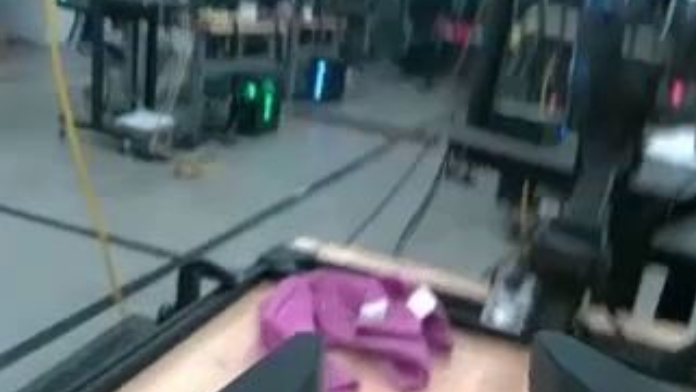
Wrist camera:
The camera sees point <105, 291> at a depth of 2.6 m.
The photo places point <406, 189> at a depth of 4.4 m.
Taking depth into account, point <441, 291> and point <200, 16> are 4.0 m apart.
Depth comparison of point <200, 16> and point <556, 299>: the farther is point <200, 16>.
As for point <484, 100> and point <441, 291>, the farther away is point <484, 100>.
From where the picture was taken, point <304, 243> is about 1.0 m away.
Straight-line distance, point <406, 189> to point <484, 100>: 3.1 m.
